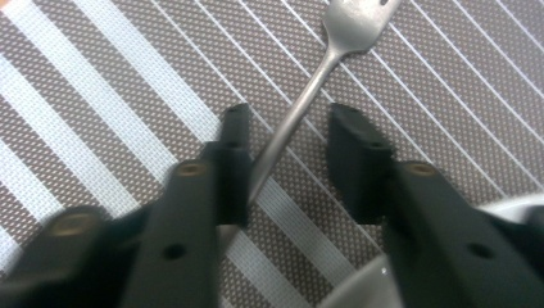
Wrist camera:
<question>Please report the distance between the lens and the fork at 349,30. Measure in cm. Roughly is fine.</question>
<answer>12</answer>
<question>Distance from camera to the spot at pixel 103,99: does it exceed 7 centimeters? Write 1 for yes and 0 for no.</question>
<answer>1</answer>
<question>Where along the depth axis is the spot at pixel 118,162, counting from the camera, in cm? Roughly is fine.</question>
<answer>12</answer>
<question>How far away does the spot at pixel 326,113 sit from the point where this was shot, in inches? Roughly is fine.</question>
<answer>5</answer>
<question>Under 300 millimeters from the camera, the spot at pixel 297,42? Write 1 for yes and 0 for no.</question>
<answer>1</answer>
